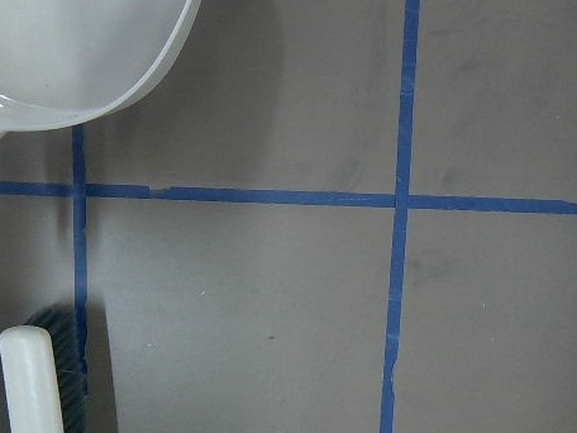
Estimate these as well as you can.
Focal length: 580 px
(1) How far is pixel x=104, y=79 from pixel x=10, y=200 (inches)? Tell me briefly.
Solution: Roughly 4.8 inches in a straight line.
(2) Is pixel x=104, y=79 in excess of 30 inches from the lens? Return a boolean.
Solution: false
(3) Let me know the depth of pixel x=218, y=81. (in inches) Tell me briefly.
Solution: 17.2 inches from the camera.
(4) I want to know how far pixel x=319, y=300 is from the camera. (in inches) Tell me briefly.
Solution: Approximately 17.5 inches.
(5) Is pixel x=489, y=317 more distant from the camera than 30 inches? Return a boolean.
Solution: false
